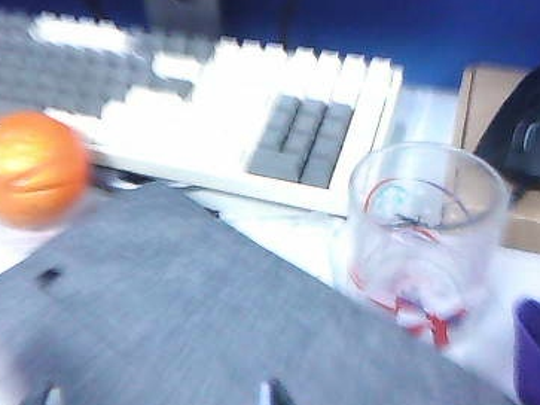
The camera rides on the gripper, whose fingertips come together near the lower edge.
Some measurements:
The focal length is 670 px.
- What is the depth gap between the gripper fingertips and the sleeve near (188, 338), along the approach direction only?
- 16.9 centimetres
